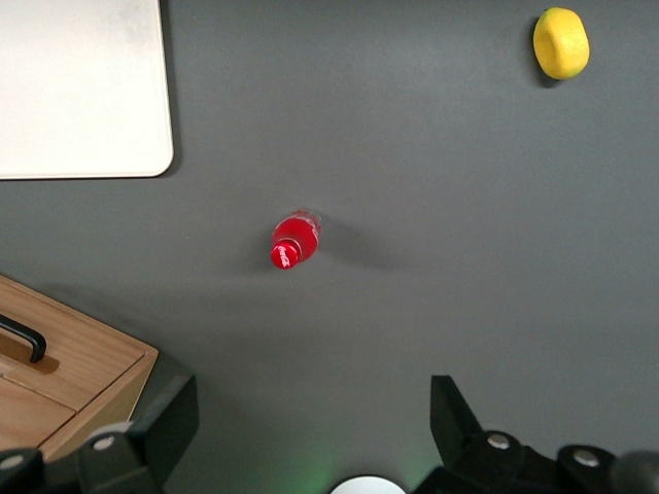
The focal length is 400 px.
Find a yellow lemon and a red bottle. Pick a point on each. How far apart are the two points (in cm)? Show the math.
Yellow lemon: pixel (561, 43), depth: about 48.3 cm
Red bottle: pixel (296, 240), depth: about 40.5 cm
Difference in the image plane: about 40.1 cm
Depth difference = 48.3 - 40.5 = 7.8 cm
Distance = sqrt(difference in the image plane^2 + depth difference^2) = sqrt(40.1^2 + 7.8^2) = 40.9 cm
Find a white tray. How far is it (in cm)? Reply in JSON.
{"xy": [83, 93], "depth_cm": 53.1}
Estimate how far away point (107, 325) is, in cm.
60.5
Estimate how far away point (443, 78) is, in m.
0.527
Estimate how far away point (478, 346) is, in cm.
60.7
